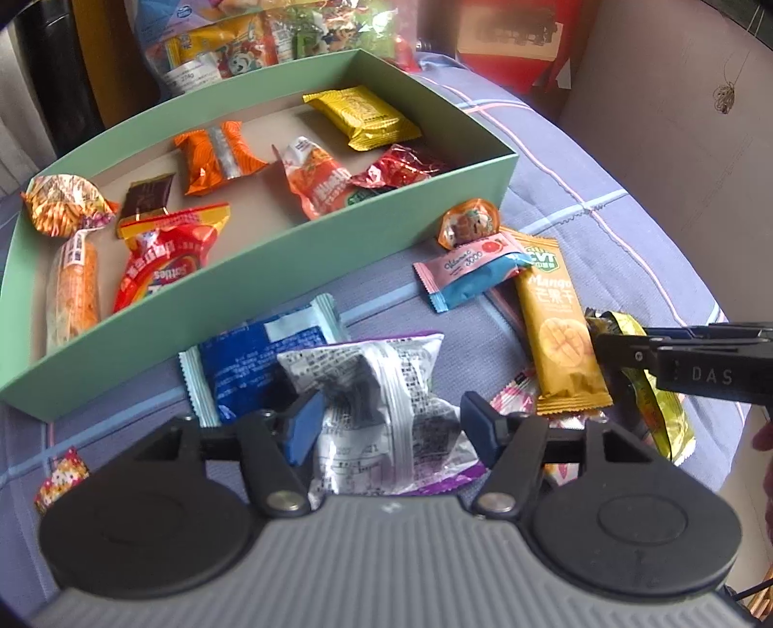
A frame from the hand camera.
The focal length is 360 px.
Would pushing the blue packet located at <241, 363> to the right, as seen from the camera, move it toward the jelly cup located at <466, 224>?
Yes.

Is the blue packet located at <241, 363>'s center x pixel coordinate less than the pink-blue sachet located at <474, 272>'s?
Yes.

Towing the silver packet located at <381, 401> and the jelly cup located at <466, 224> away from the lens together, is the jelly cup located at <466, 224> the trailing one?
No.

